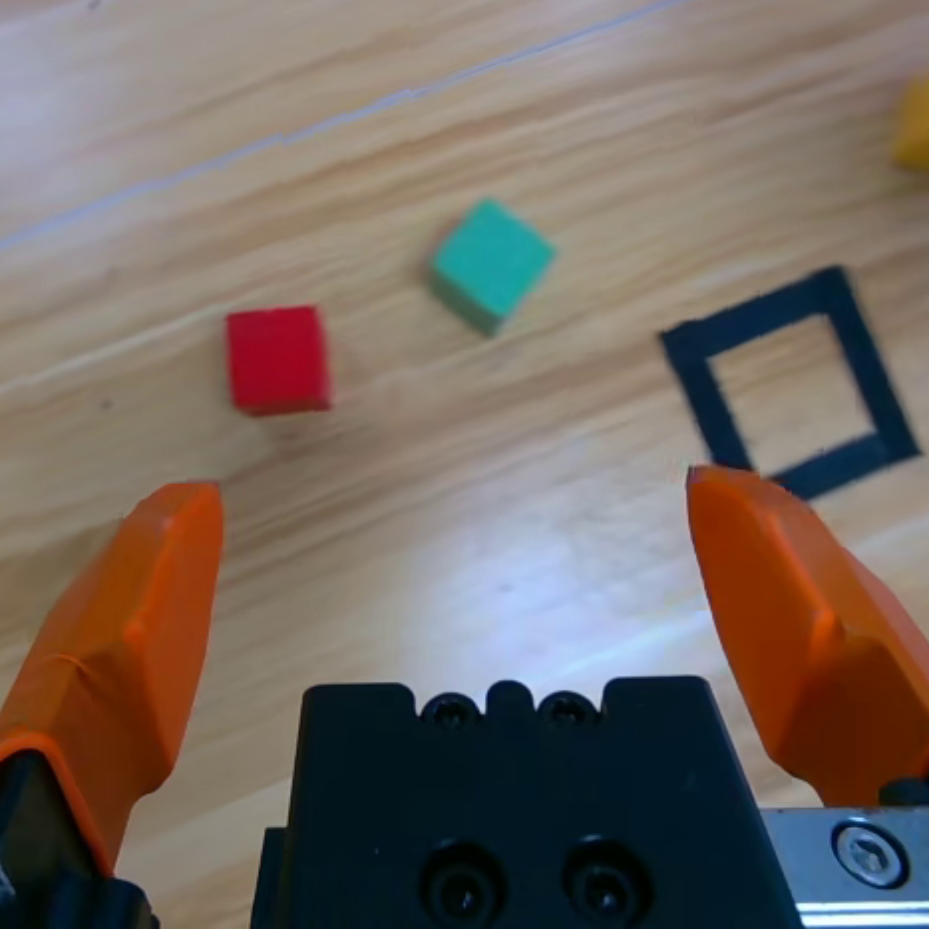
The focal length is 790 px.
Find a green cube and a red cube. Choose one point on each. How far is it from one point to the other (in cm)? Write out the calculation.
Green cube: at (496, 257), depth ≈ 33.6 cm
Red cube: at (279, 376), depth ≈ 32.7 cm
Gap across the image ≈ 10.5 cm
Depth gap = 33.6 − 32.7 = 0.9 cm
Distance = √(gap across the image² + depth gap²) = √(10.5² + 0.9²) = 10.5 cm
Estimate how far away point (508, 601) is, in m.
0.366
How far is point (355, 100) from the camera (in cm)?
38.0
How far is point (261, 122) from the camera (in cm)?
37.8
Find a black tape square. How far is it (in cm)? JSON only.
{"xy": [822, 293], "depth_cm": 38.2}
